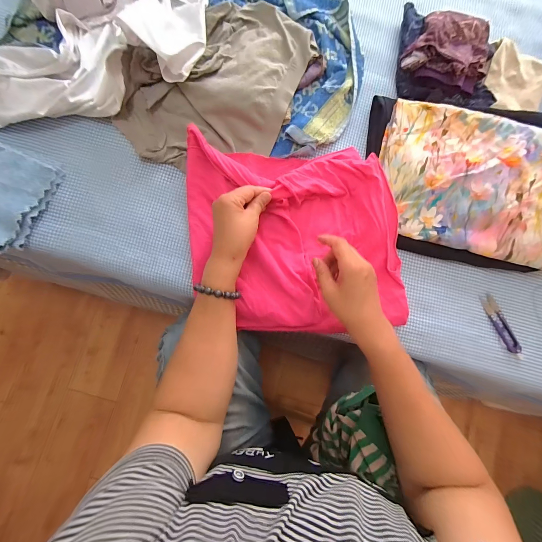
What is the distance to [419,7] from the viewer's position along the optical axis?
49.2cm

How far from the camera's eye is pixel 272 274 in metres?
0.395

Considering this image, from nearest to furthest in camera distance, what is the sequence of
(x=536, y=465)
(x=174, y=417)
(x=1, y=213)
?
(x=174, y=417), (x=1, y=213), (x=536, y=465)

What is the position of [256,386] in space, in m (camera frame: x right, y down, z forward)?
(-0.025, 0.207, 0.461)

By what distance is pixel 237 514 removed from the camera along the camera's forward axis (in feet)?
0.732

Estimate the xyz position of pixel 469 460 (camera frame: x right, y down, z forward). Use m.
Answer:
(0.229, 0.219, 0.297)

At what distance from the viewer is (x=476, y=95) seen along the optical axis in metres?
0.449

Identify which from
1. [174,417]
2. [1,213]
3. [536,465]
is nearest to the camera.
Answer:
[174,417]

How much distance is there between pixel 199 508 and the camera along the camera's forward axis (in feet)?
0.726

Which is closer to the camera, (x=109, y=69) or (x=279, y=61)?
(x=109, y=69)

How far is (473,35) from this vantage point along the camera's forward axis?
43.2 cm

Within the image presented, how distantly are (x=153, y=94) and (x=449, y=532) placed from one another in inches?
26.97

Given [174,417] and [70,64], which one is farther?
[70,64]

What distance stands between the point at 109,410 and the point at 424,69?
1.213m

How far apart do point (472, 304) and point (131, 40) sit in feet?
2.119

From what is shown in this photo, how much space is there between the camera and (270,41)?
41.5cm

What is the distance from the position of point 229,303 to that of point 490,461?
114.6cm

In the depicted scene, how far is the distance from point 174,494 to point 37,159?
18.43 inches

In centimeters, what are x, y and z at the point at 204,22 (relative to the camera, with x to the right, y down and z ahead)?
(-10.5, -39.1, 40.5)

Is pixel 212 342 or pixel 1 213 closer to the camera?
pixel 212 342

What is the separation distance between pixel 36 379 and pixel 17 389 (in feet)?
0.240

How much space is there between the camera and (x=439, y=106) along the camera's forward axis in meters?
0.398

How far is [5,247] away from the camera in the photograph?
0.368m
